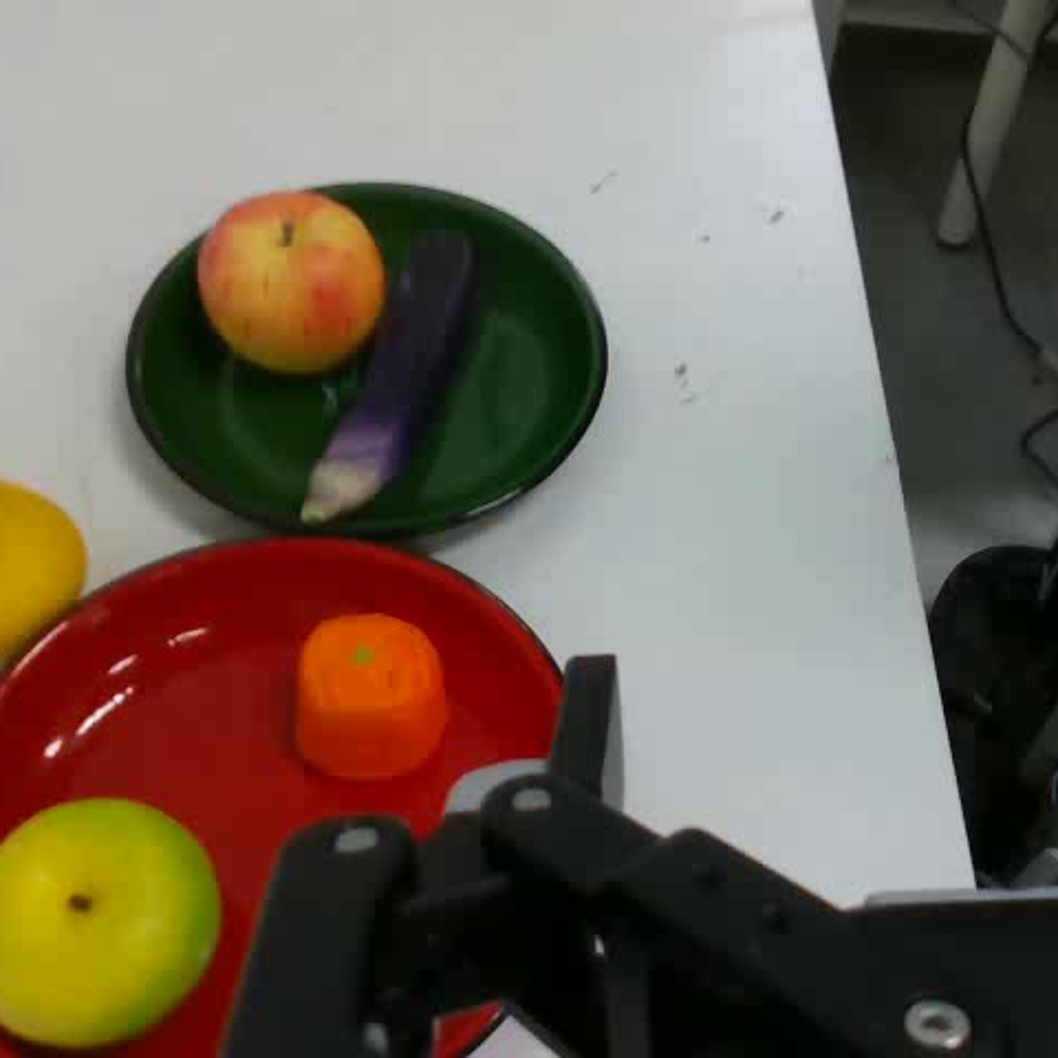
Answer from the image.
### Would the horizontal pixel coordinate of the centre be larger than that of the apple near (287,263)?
yes

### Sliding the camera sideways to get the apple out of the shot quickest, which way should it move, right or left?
right

